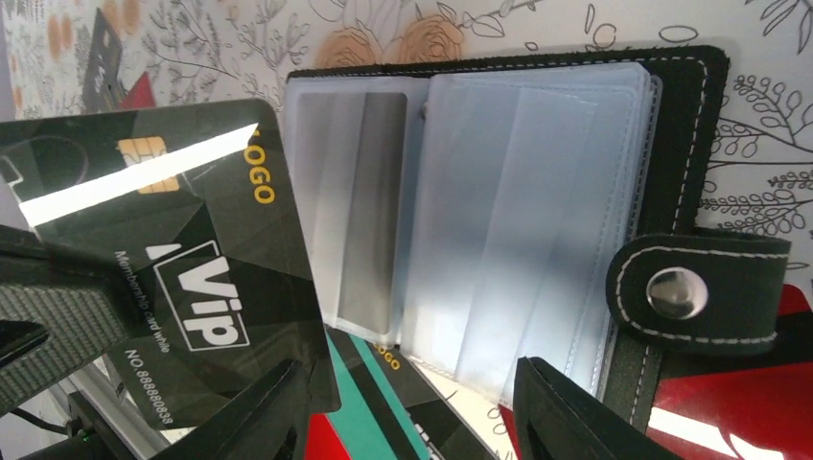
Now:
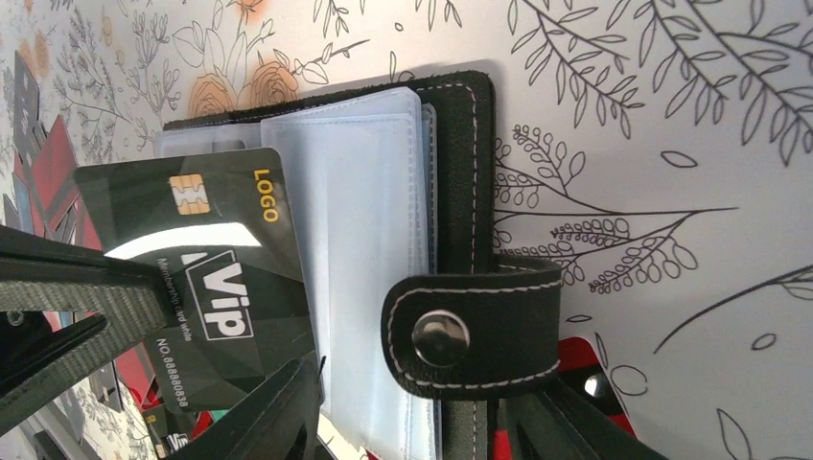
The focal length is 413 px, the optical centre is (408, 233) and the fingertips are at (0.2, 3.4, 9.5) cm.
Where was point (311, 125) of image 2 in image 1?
[501, 86]
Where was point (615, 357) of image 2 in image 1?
out of view
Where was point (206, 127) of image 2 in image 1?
[354, 77]
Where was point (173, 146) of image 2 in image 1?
[312, 93]
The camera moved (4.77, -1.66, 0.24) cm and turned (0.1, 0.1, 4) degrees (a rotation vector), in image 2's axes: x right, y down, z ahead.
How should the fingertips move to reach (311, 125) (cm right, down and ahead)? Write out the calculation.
Same point in image 1: (501, 86)
Lens distortion: small
Corrected for the turn = (501, 86) rotated by (-0.1, -0.1, -4) degrees = (490, 81)
Disparity in x = 490 - 311 = 179 px
Pixels from centre = 490 - 408 = 82 px
Depth = (focal length * move right - pixels from centre * move ahead) / disparity = (413 * 4.77 - 82 * 0.24) / 179 = (1970.01 - 19.68) / 179 = 1950.33 / 179 = 10.9 cm
Right of the camera = (x - centre x) * depth / focal length = (311 - 408) * 10.9 / 413 = -2.6 cm
Down from the camera = (y - centre y) * depth / focal length = (125 - 233) * 10.9 / 413 = -2.9 cm
Offset = (right, down, depth) - fingertips = (-2.6, -2.9, 10.9) - (0.2, 3.4, 9.5) = (-2.8, -6.3, 1.4) cm
Would closing now pinch that exact spot? no
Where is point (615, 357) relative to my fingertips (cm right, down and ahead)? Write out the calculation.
Same point in image 1: out of view, so can't triangulate
Estimated depth ≈ 8.3 cm
Right of the camera = (x - centre x) * depth / focal length = (615 - 408) * 8.3 / 413 = 4.2 cm
Down from the camera = (y - centre y) * depth / focal length = (357 - 233) * 8.3 / 413 = 2.5 cm
Offset = (right, down, depth) - fingertips = (4.2, 2.5, 8.3) - (0.2, 3.4, 9.5) = (4.0, -0.9, -1.2) cm
Would closing now pinch that exact spot? maybe
